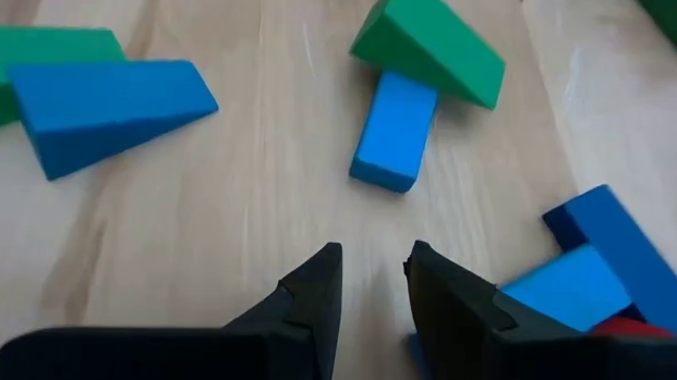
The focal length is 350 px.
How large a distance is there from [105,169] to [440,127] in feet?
0.444

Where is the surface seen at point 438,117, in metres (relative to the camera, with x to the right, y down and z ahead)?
(0.045, -0.033, 0.158)

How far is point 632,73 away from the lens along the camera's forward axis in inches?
7.32

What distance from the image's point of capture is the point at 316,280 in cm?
7.6

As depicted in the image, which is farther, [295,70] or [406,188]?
[295,70]

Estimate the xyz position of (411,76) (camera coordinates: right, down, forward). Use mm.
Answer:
(30, -46, 144)

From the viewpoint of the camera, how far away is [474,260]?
13.4 centimetres

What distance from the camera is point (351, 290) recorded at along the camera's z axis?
0.406 feet

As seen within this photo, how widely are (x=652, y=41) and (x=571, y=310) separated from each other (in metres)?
0.181

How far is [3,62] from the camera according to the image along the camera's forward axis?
4.87 inches

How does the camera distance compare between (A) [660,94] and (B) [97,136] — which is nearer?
(B) [97,136]

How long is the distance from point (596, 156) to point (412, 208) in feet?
0.316

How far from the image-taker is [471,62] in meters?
0.142

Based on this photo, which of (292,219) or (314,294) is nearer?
(314,294)

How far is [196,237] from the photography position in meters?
0.125

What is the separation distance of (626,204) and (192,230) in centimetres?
18.2

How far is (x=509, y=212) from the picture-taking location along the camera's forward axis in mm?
144

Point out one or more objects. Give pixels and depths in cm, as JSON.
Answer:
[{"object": "blue wedge", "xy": [104, 105], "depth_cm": 12.3}, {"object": "blue bar", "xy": [396, 131], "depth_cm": 13.5}, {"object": "green wedge", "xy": [430, 45], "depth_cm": 13.3}]
